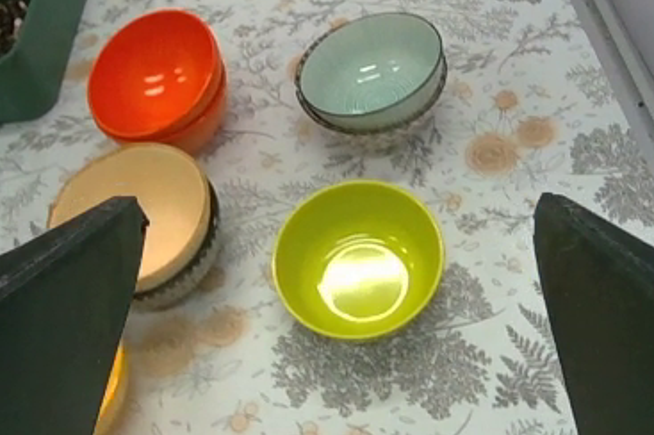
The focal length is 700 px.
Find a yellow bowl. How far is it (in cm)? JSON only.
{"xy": [360, 252], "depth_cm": 49.6}
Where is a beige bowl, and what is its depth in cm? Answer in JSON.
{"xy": [157, 175], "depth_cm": 48.3}
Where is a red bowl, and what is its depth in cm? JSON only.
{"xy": [154, 79], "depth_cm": 57.6}
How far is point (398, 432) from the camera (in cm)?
43.6
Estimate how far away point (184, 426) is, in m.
0.456
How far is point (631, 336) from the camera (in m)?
0.099
